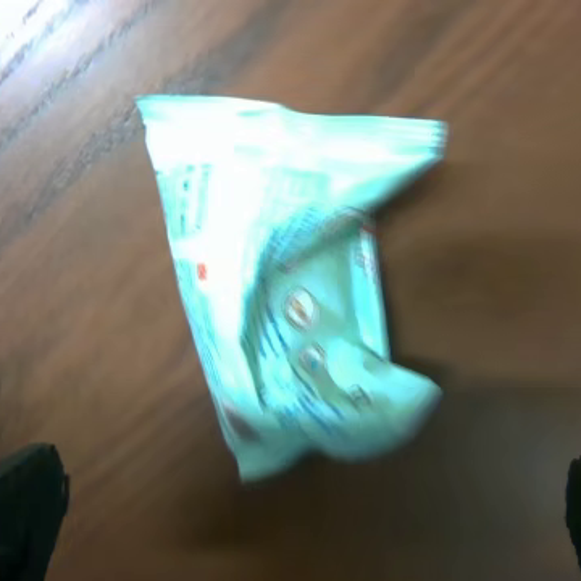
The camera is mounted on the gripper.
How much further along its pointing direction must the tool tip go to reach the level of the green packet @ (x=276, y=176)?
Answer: Close to 5.9 centimetres.
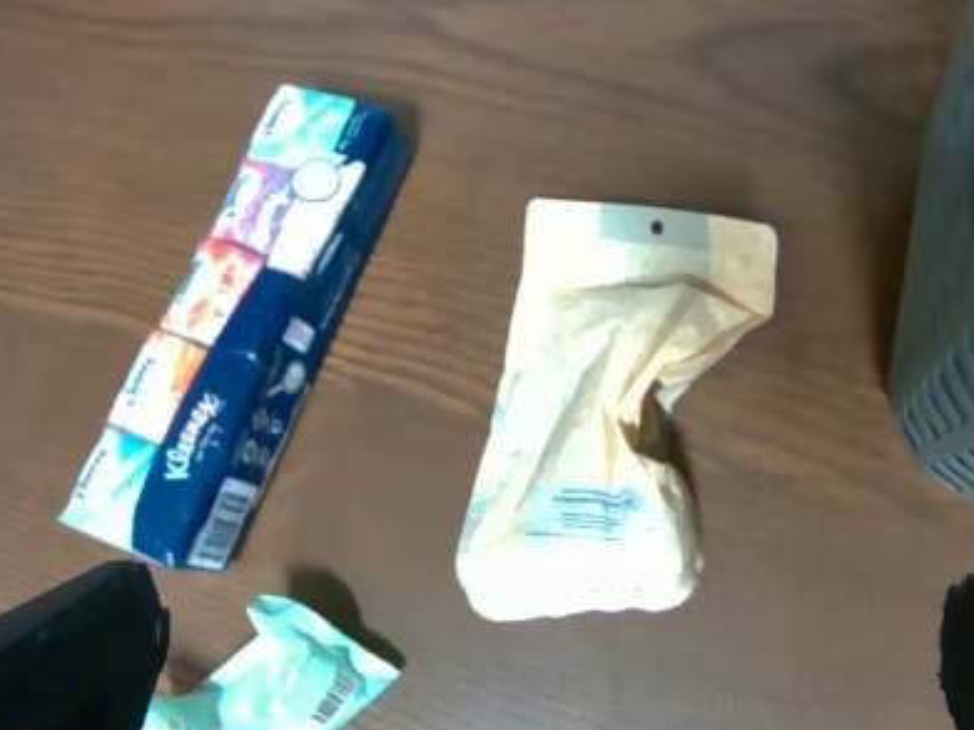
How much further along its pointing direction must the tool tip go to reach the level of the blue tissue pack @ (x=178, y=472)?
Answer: Close to 25.3 centimetres.
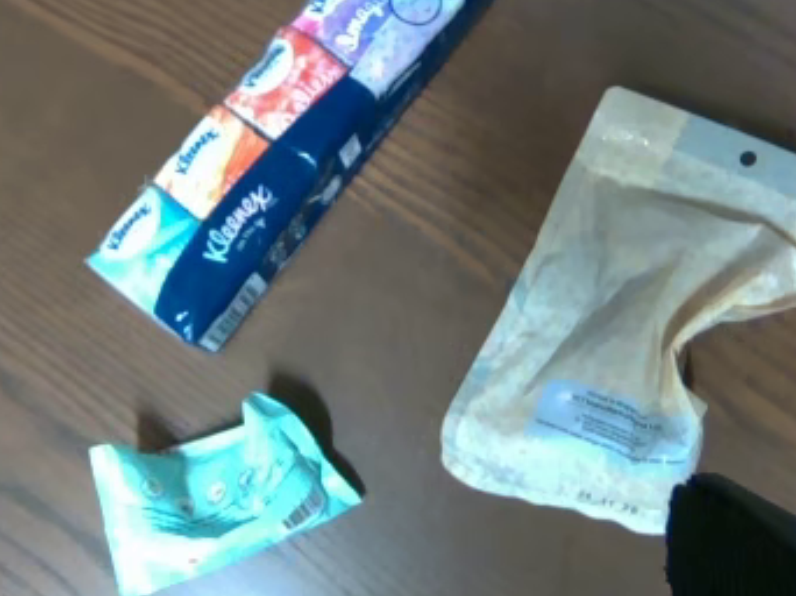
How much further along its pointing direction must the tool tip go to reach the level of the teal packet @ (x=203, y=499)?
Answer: Close to 21.3 centimetres.
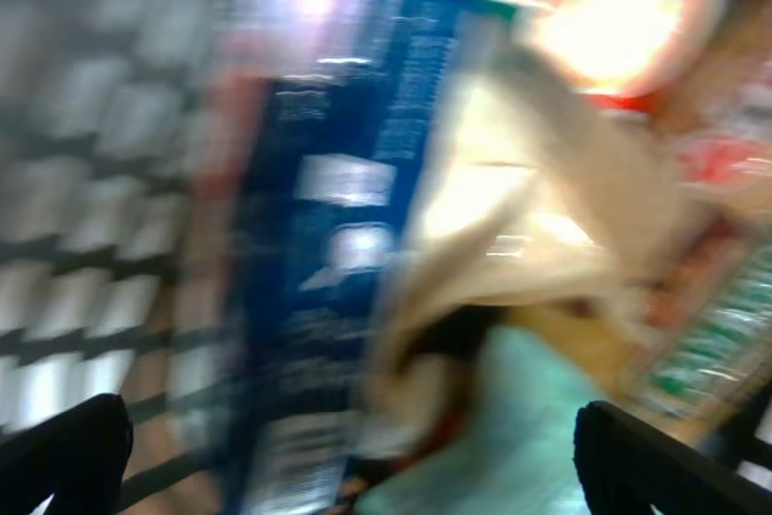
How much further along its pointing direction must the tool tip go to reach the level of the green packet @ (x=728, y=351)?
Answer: Close to 5.8 centimetres.
